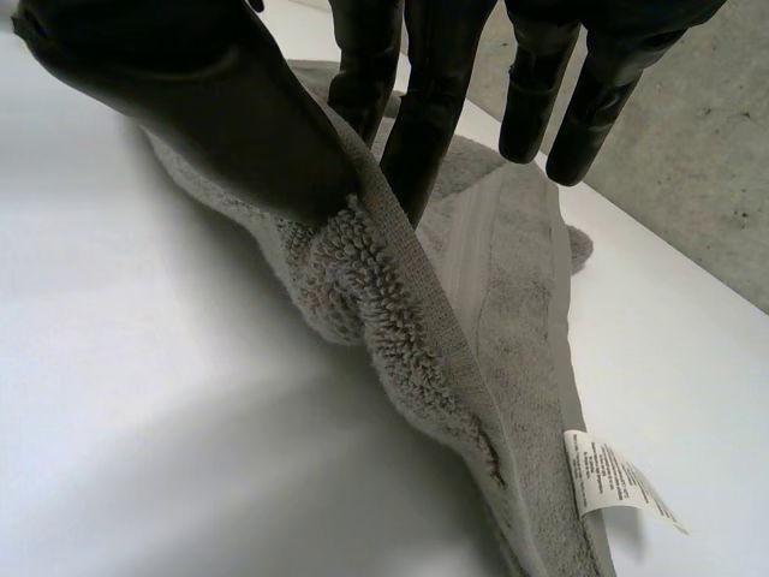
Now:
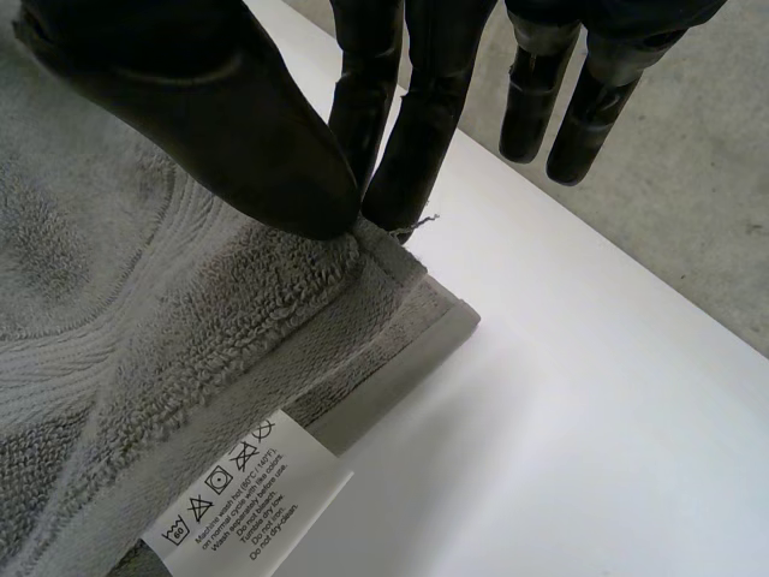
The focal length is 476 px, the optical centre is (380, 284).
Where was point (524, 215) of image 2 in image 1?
[673, 282]
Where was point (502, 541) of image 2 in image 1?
out of view
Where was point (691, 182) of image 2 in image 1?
out of view
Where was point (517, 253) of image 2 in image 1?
[676, 326]
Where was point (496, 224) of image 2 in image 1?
[649, 292]
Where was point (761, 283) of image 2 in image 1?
out of view
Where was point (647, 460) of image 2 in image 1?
out of view
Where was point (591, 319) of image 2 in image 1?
out of view
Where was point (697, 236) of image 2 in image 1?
out of view
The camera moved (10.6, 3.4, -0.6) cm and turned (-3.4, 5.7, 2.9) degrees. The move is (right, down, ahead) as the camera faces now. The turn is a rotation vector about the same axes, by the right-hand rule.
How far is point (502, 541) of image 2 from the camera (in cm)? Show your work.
Match in image 1: out of view, so can't triangulate
Depth: about 31.1 cm
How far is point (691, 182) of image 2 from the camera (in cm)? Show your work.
Match in image 1: out of view, so can't triangulate
Depth: about 55.2 cm
